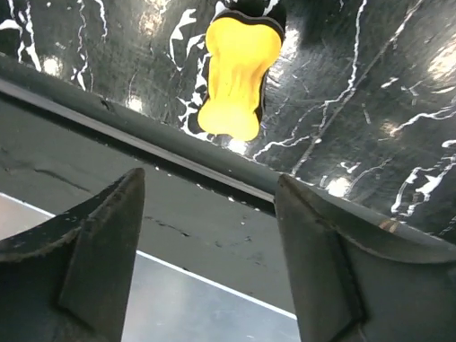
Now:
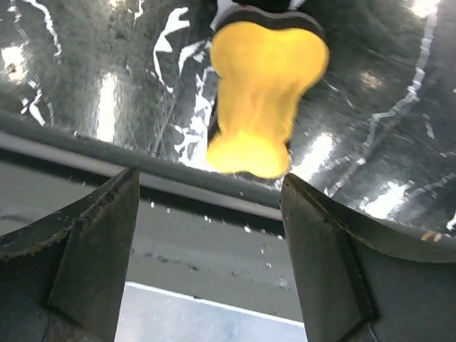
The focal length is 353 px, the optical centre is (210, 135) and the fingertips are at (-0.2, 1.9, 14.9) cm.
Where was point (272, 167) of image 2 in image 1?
[246, 131]
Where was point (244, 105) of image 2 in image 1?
[227, 79]
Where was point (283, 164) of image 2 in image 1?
[255, 131]
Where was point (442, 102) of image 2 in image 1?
[373, 94]
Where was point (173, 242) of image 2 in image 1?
[170, 207]
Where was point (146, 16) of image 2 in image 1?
[167, 13]
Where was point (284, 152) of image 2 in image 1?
[255, 120]
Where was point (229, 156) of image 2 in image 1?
[215, 120]
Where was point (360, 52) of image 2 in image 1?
[311, 49]
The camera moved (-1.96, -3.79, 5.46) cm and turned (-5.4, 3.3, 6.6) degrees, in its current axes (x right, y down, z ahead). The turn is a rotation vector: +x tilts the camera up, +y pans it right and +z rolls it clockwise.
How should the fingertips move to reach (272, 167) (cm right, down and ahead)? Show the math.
Same point in image 1: (246, 131)
Lens distortion: small
Corrected for the turn = (246, 131) rotated by (5.4, -3.3, -6.6) degrees = (223, 95)
Shift in y = 95 - 167 = -72 px
Pixels from centre = 95 - 135 = -40 px
Depth = (focal length * move down - pixels from centre * move ahead) / shift = (353 * (-3.79) - (-40) * 5.46) / (-72) = (-1337.87 - (-218.4)) / (-72) = -1119.47 / (-72) = 15.5 cm
Right of the camera = (x - centre x) * depth / focal length = (272 - 210) * 15.5 / 353 = 2.7 cm
Down from the camera = (y - centre y) * depth / focal length = (167 - 135) * 15.5 / 353 = 1.4 cm
Offset = (right, down, depth) - fingertips = (2.7, 1.4, 15.5) - (-0.2, 1.9, 14.9) = (2.9, -0.5, 0.6) cm
Would the fingertips close on that exact spot? maybe
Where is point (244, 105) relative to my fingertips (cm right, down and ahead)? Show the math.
Same point in image 1: (227, 79)
Lens distortion: small
Corrected for the turn = (227, 79) rotated by (5.4, -3.3, -6.6) degrees = (198, 44)
Shift in y = 44 - 105 = -61 px
Pixels from centre = 44 - 135 = -91 px
Depth = (focal length * move down - pixels from centre * move ahead) / shift = (353 * (-3.79) - (-91) * 5.46) / (-61) = (-1337.87 - (-496.86)) / (-61) = -841.01 / (-61) = 13.8 cm
Right of the camera = (x - centre x) * depth / focal length = (244 - 210) * 13.8 / 353 = 1.3 cm
Down from the camera = (y - centre y) * depth / focal length = (105 - 135) * 13.8 / 353 = -1.2 cm
Offset = (right, down, depth) - fingertips = (1.3, -1.2, 13.8) - (-0.2, 1.9, 14.9) = (1.5, -3.1, -1.1) cm
Would the fingertips close on that exact spot? no
